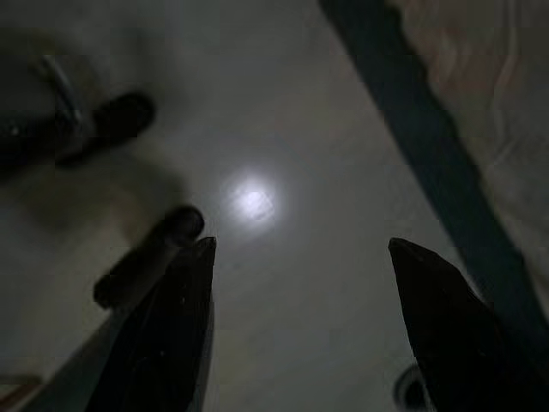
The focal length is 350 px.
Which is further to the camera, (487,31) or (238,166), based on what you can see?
(238,166)

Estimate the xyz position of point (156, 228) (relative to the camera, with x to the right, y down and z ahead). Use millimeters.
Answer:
(-208, 47, 612)

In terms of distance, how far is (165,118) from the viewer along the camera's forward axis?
1.907ft

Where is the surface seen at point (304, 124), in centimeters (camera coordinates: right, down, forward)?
(5.3, -14.1, 63.1)

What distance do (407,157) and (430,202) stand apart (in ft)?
0.37

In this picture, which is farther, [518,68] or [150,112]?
[150,112]

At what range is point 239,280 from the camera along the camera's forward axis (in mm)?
660

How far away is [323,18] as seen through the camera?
0.60m

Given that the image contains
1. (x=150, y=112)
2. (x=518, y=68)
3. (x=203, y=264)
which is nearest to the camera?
(x=203, y=264)

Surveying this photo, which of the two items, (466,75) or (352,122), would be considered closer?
(466,75)

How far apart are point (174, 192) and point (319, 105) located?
11.89 inches

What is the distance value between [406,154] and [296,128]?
0.717 feet

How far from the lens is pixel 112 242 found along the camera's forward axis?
609 mm

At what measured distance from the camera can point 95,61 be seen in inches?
20.71

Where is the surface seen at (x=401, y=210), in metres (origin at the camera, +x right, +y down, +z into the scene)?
(0.255, 0.018, 0.697)

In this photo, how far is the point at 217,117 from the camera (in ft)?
1.97

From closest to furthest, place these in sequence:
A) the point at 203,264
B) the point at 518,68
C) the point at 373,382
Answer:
1. the point at 203,264
2. the point at 518,68
3. the point at 373,382

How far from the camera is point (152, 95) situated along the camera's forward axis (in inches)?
22.38

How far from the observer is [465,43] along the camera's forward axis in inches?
14.49

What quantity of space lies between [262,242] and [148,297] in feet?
1.89

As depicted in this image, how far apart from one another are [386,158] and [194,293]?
0.64 meters

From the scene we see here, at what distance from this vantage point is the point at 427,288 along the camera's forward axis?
0.286ft

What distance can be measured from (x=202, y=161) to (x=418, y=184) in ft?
1.39
